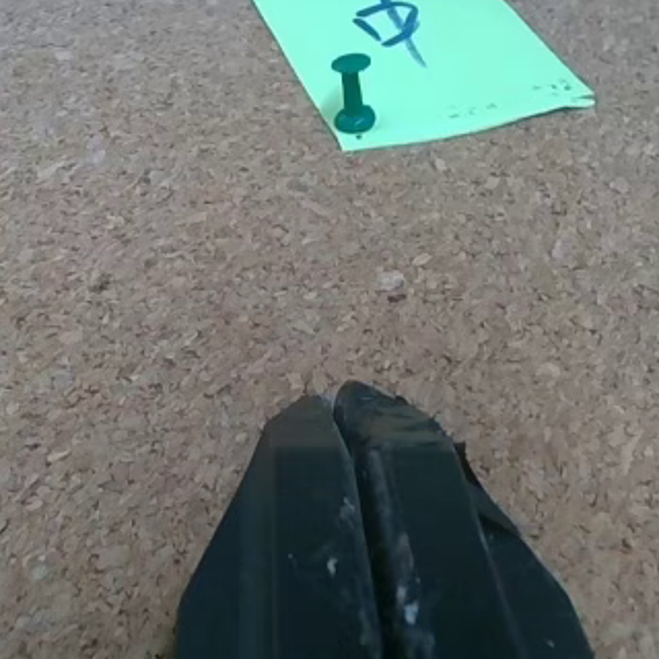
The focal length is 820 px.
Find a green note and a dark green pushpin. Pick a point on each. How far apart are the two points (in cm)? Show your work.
Green note: pixel (458, 68), depth ≈ 16.2 cm
Dark green pushpin: pixel (357, 116), depth ≈ 14.9 cm
Offset in the image plane ≈ 2.5 cm
Depth offset = 16.2 − 14.9 = 1.3 cm
Total distance = √(offset in the image plane² + depth offset²) = √(2.5² + 1.3²) = 2.8 cm
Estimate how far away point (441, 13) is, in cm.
17.6
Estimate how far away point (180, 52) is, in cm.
16.3
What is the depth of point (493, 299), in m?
0.123
